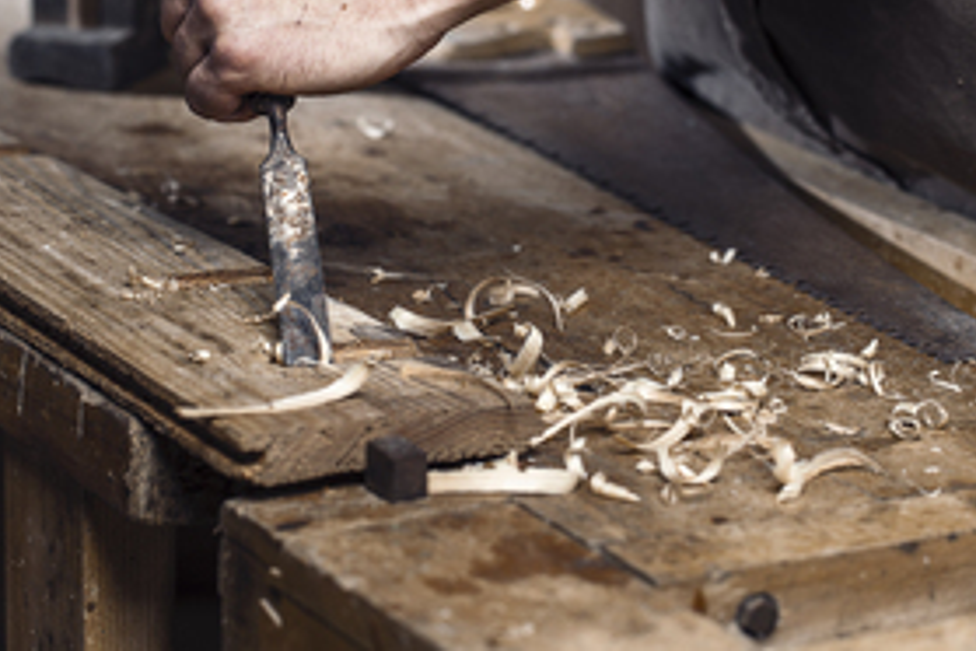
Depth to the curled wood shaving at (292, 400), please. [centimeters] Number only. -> 93.1
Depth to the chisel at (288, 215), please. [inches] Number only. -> 41.1
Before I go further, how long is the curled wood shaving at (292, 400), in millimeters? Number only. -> 67
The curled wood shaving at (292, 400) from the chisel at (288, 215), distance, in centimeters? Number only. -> 12.8
